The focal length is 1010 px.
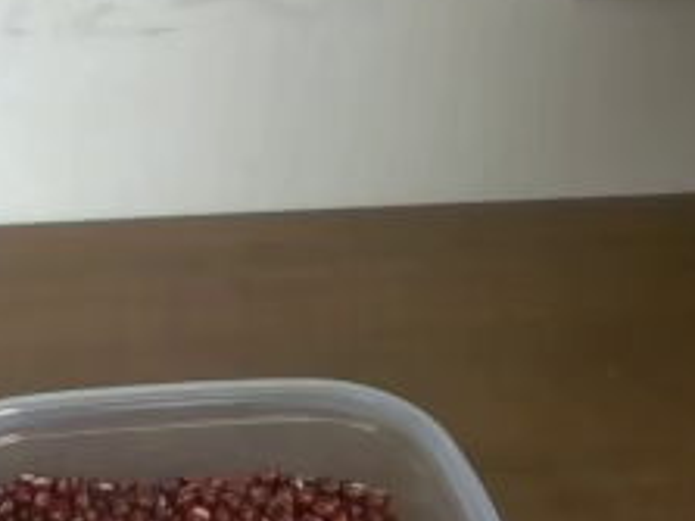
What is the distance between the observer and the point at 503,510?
0.40 m

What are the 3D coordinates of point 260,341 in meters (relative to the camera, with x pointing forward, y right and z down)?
(0.497, -0.044, 0.040)

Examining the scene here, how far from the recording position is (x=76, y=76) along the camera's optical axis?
22.79 inches

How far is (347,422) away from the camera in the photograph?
12.55 inches

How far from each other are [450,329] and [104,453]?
25.5 cm

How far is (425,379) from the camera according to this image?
18.90 inches

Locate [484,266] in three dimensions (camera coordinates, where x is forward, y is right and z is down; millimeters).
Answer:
(597, 75, 5)

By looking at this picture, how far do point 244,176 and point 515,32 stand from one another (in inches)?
7.19

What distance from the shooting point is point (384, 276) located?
1.885ft

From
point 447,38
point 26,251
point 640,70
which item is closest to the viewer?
point 26,251

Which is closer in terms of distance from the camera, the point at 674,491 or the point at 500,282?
the point at 674,491

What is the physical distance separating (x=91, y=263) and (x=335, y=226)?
0.15 metres

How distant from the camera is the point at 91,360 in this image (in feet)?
1.54

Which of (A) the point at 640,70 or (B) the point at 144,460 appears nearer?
(B) the point at 144,460

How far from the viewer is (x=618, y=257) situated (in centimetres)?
62.5

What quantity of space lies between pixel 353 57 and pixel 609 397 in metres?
0.26

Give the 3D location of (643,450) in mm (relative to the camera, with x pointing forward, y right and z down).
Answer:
(443, 121, 80)

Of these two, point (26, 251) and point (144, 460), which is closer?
point (144, 460)

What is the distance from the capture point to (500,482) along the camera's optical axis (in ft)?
1.36

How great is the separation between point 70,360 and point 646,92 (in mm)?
411

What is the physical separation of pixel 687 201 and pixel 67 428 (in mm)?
519

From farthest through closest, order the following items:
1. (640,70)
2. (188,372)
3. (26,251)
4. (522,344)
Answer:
(640,70)
(26,251)
(522,344)
(188,372)

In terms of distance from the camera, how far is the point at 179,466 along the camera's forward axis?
31.5cm
